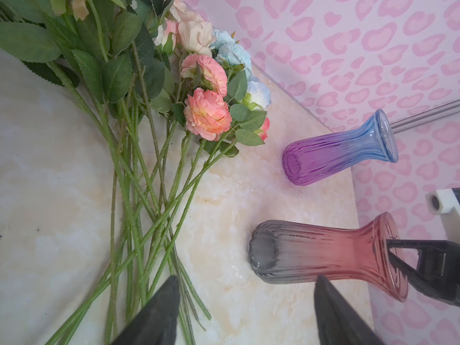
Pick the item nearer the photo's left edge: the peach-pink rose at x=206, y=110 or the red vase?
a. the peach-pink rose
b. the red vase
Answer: a. the peach-pink rose
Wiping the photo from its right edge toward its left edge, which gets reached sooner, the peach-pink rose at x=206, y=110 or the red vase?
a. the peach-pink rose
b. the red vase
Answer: b. the red vase
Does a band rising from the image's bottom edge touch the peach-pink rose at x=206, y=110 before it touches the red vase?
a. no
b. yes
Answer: a. no
